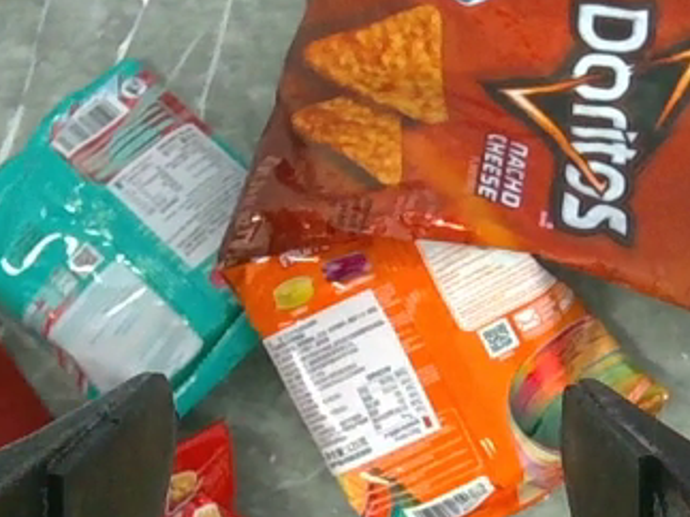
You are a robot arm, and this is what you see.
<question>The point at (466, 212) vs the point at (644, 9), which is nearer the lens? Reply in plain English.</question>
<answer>The point at (466, 212) is closest.</answer>
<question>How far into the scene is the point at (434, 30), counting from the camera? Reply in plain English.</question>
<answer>I'd say 36.1 centimeters.</answer>
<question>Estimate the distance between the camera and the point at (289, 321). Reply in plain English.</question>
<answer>32.7 centimeters, roughly.</answer>
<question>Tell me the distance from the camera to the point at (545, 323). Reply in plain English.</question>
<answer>The camera is 30.7 centimeters from the point at (545, 323).</answer>
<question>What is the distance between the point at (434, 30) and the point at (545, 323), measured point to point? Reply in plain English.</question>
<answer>Around 13.7 centimeters.</answer>
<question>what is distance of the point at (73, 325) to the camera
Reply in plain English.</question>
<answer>36.1 centimeters from the camera.</answer>
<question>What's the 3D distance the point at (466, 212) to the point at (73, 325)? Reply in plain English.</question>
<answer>Around 17.7 centimeters, point to point.</answer>
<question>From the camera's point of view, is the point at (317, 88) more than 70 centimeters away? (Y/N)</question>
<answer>N</answer>
